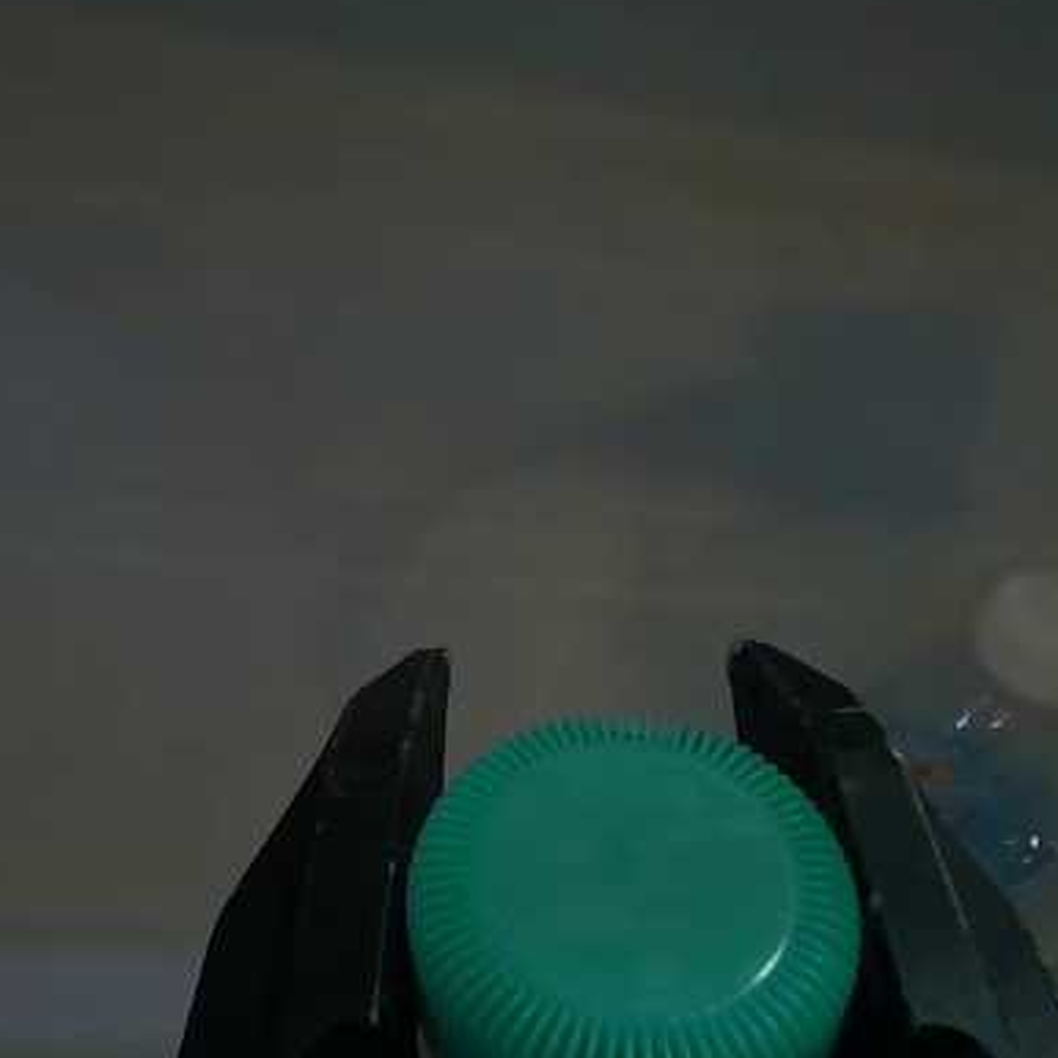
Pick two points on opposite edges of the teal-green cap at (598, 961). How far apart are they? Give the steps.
Real span ≈ 2.7 cm
Opposite edges: (410, 939), (849, 992)
Span in the image = √((849 − 410)² + (992 − 939)²) = 442 px
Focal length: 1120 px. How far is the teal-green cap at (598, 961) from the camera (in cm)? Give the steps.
Depth = focal length × real span ÷ span in the image = 1120 × 2.7 ÷ 442 = 6.8 cm
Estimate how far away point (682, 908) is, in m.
0.068
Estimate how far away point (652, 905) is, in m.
0.068
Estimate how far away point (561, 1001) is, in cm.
6.4
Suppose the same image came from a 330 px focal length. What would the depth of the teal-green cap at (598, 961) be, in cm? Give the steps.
Depth = focal length × real span ÷ span in the image = 330 × 2.7 ÷ 442 = 2.0 cm
